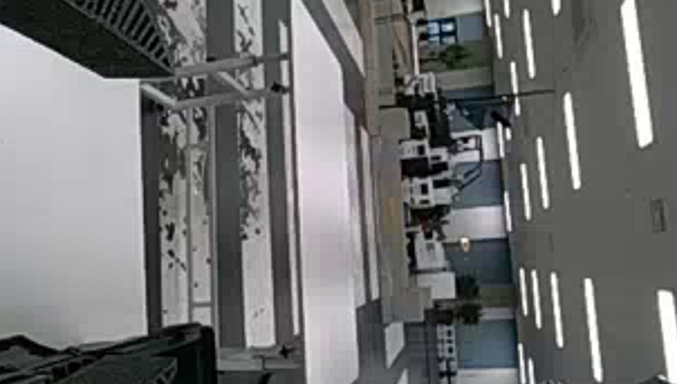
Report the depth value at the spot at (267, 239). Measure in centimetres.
295.1
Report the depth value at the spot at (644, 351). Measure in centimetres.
416.0
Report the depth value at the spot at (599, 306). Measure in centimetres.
549.4
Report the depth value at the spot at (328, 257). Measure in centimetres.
150.4
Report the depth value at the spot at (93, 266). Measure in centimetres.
55.2
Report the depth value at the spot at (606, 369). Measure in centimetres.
527.1
